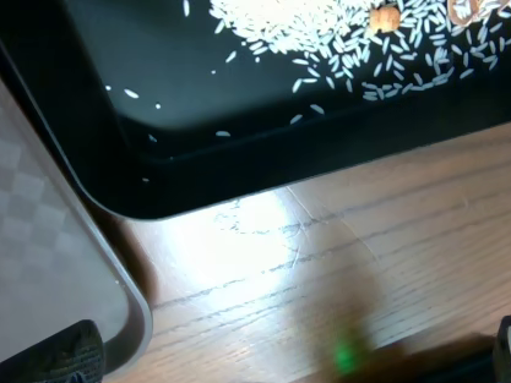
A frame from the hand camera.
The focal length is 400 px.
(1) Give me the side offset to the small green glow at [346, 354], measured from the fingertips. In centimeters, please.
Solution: Right by 3.8 centimeters.
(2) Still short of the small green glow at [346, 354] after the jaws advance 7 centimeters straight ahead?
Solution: Yes.
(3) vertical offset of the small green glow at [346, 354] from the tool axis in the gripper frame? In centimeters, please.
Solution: Down by 13.5 centimeters.
